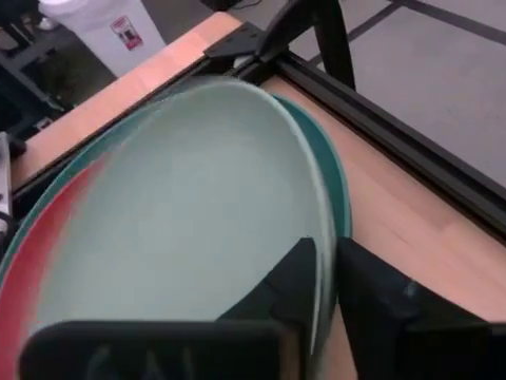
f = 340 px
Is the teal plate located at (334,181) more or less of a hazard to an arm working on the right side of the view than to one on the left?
more

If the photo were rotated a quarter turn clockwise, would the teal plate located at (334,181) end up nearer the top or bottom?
bottom

